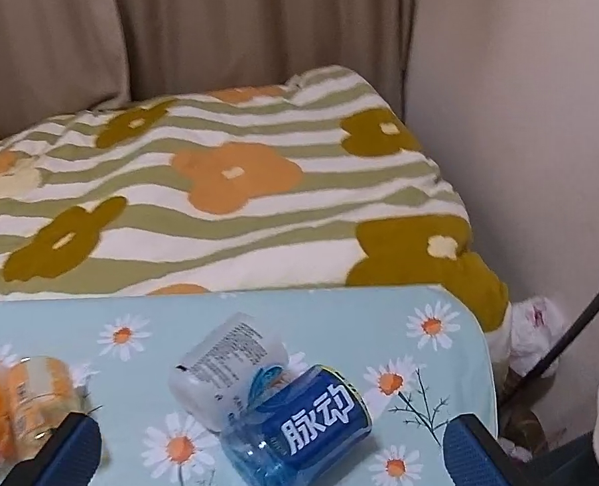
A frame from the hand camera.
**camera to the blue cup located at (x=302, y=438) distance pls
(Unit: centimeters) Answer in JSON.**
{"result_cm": 22.3}

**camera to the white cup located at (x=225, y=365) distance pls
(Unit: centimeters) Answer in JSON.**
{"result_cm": 26.5}

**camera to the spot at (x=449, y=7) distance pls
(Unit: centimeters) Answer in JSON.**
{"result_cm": 94.0}

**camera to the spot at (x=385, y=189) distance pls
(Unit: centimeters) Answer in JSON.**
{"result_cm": 77.9}

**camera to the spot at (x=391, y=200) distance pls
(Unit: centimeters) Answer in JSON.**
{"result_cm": 71.9}

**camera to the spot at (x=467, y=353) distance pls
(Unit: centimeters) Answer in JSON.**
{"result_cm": 31.6}

